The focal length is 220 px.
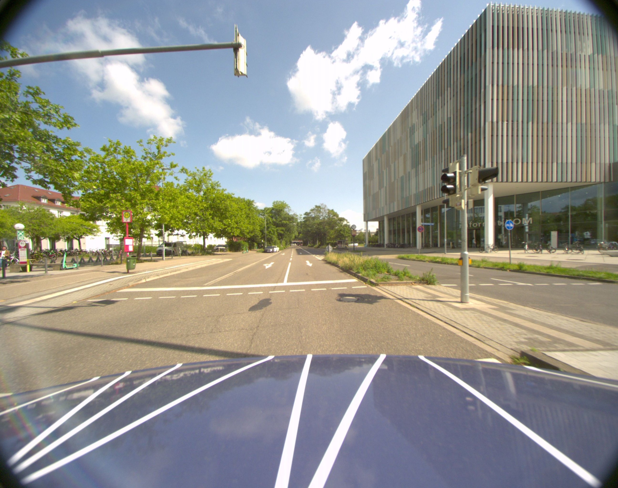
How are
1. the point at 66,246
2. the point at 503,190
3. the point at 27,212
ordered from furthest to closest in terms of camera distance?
the point at 66,246 > the point at 503,190 > the point at 27,212

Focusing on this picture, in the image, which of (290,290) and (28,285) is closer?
(290,290)

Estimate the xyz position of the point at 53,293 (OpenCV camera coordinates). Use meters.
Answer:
(-9.26, 1.69, 7.84)

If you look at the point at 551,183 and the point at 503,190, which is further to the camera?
the point at 503,190

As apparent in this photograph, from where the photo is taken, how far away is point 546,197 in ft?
109

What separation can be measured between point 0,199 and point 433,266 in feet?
73.3

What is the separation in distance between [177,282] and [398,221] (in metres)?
55.4

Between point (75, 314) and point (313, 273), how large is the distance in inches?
360

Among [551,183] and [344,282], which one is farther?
[551,183]

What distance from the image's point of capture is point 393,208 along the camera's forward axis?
4902 cm

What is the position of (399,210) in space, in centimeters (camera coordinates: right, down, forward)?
(1884, -762, 4571)

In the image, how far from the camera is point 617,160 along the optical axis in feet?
84.0

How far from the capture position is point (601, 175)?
1003 inches

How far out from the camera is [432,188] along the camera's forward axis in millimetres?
34852

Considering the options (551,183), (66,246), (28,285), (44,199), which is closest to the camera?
(28,285)

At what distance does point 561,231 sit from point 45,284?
4810 cm

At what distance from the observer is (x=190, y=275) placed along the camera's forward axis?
12644 millimetres

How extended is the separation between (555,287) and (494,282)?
5.63 feet

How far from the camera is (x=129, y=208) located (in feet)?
50.7

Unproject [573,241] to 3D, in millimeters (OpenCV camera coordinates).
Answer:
(33557, -604, 27645)

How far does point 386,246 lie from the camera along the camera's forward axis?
53.9 m

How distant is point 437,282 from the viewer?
911cm

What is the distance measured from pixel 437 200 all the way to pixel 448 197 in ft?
115
